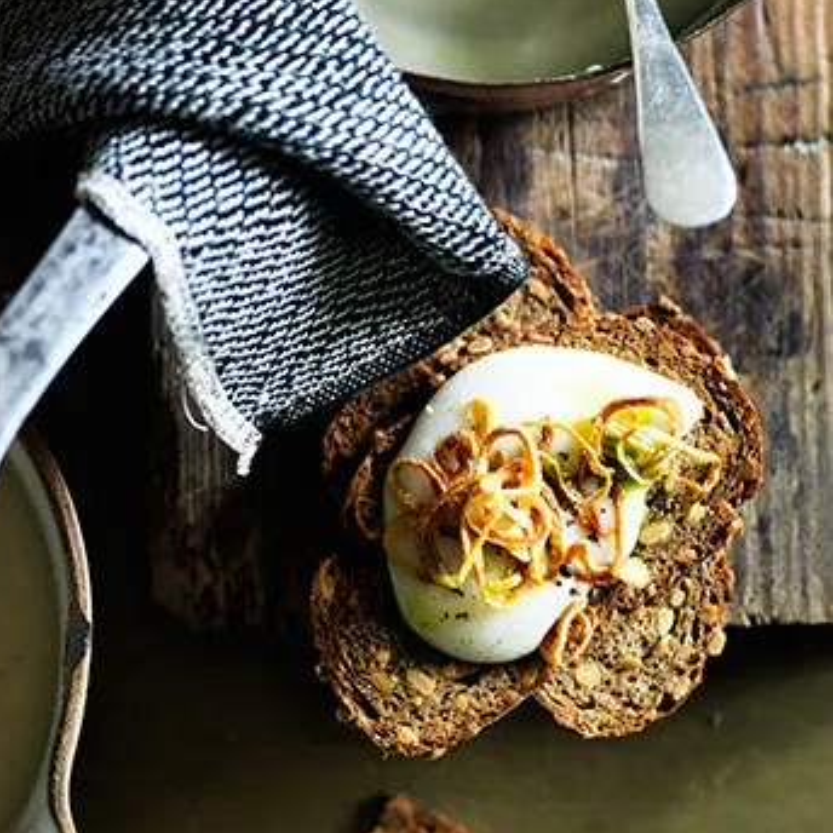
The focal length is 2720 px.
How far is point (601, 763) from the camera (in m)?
0.787
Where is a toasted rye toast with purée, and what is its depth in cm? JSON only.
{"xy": [621, 611], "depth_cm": 72.9}
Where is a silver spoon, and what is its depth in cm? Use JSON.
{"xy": [655, 52], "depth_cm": 66.6}
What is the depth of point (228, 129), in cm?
64.9
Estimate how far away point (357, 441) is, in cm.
72.6
